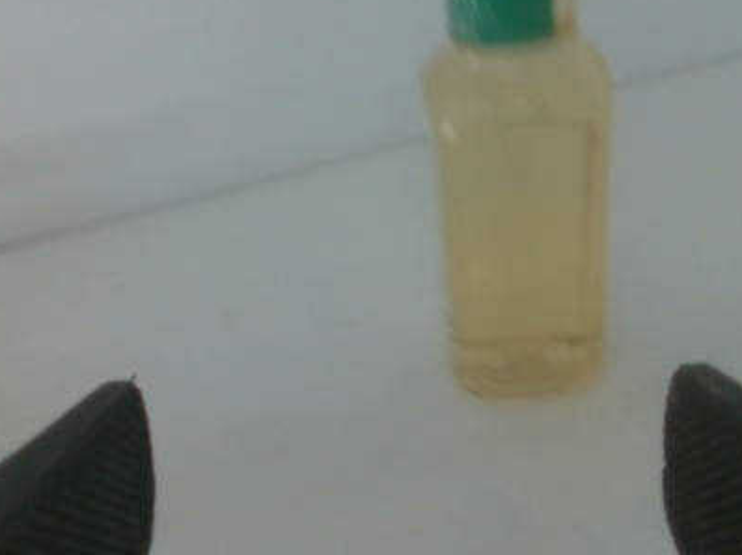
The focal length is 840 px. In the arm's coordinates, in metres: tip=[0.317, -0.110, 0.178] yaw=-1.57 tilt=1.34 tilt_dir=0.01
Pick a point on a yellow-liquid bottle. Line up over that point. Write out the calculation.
Yellow-liquid bottle: pixel (517, 203)
Spot straight below the gripper: below the picture
Offset right in the picture ≈ 0.039 m
Offset up in the picture ≈ 0.156 m
Picture right, in the arm's axes = (cos(yaw), sin(yaw)) = (cos(-1.57), sin(-1.57)) = (0.001, -1.000)
Picture up, in the arm's axes = (-sin(yaw), cos(yaw)) = (1.000, 0.001)
Move = offset right × picture right + offset up × picture up = 0.039 × (0.001, -1.000) + 0.156 × (1.000, 0.001) = (0.156, -0.039) m
New position = tip + move = (0.317, -0.110) + (0.156, -0.039) = (0.473, -0.149) m
Distance to move = √(0.156² + (-0.039)²) = 0.161 m
Lined up before moving (within 0.02 m)? 0.161 ≥ 0.02, so no
